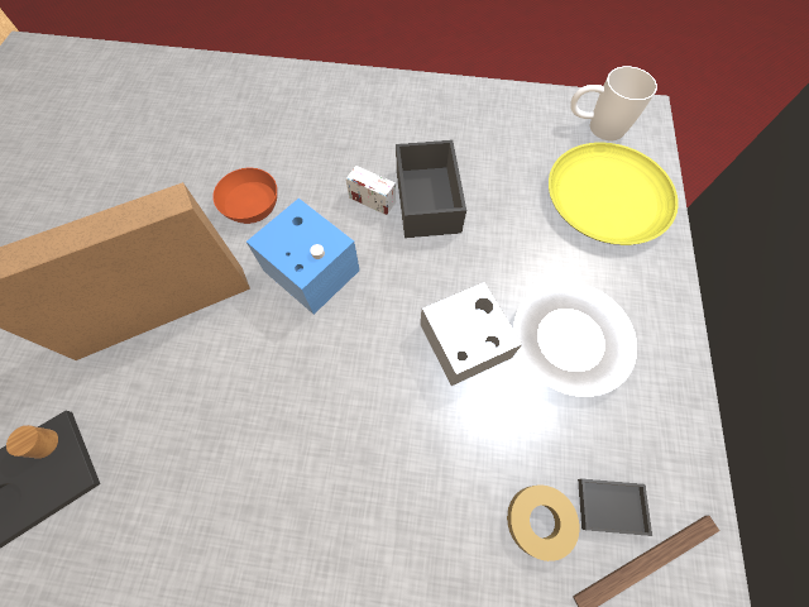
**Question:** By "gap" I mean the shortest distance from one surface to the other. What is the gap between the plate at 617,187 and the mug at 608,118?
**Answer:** 22mm.

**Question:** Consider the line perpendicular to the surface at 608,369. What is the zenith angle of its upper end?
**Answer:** 23 deg.

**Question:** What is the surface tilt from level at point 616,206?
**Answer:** 0 deg.

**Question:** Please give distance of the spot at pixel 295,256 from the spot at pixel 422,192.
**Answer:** 232mm.

